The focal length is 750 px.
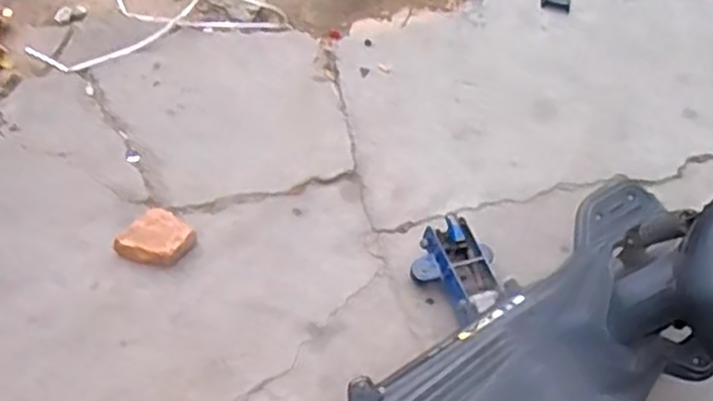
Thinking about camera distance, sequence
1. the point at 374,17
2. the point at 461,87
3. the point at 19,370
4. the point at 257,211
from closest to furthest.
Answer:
the point at 19,370, the point at 257,211, the point at 461,87, the point at 374,17

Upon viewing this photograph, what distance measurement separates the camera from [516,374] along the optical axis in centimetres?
110.6

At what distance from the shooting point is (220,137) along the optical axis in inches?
69.48

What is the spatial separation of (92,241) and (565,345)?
0.98m

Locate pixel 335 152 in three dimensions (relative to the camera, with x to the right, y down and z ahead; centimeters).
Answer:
(-4.8, -11.2, 176.2)

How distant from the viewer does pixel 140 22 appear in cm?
203.3

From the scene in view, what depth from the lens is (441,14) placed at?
211.2cm

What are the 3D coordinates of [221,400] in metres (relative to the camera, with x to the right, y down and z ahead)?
(-0.257, 0.379, 1.429)

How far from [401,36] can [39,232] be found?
1039 millimetres

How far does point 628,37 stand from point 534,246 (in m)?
0.78

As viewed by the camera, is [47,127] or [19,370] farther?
[47,127]

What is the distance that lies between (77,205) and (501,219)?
93.4 centimetres

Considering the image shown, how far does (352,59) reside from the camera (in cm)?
195.9

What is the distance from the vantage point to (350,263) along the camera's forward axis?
1.60m

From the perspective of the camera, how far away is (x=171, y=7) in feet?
6.84

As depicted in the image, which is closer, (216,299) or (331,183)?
(216,299)

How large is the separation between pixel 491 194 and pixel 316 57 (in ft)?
1.96

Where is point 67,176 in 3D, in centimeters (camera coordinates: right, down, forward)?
(-64.3, -5.3, 167.9)

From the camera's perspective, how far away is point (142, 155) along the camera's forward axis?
173.2cm

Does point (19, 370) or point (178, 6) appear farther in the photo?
point (178, 6)

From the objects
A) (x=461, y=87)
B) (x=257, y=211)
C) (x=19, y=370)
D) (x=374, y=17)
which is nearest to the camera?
(x=19, y=370)

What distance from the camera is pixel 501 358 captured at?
3.662 ft

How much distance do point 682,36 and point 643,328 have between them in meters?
1.23
